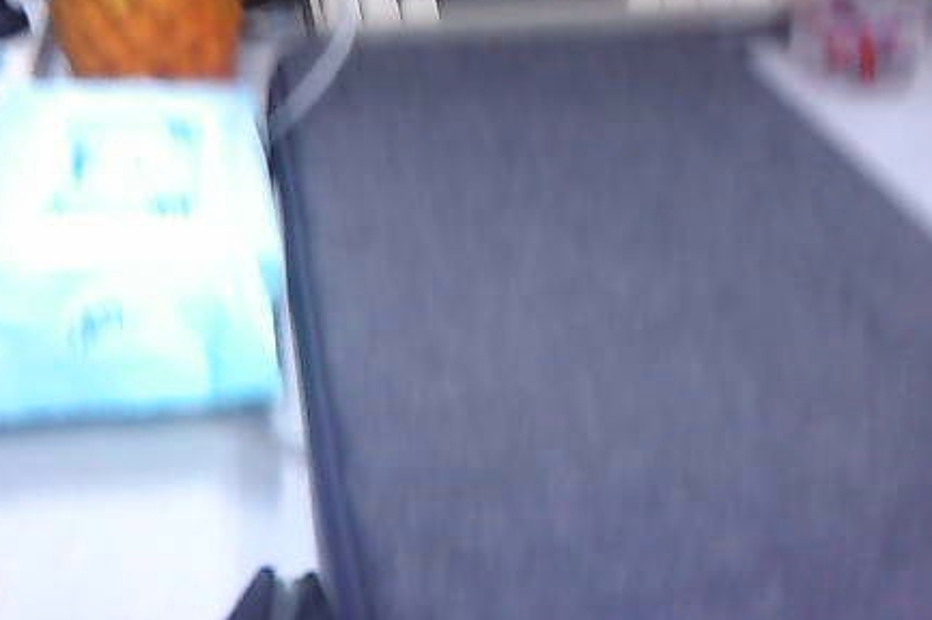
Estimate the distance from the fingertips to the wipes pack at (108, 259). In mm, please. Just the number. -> 257
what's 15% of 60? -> 9
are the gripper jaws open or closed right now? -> Looks closed or nearly closed
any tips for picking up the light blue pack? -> Grip gently, avoid squashing it
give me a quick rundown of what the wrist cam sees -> The view is blurry, with a large dark grey, fabric-like flat item filling most of the frame. To its left is a bright light-blue and white pack on a white surface, with something orange-brown behind it. Dark gripper tips show at the bottom edge.
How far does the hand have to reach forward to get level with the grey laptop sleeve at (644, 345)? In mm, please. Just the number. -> 213
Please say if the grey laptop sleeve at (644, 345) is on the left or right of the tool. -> right
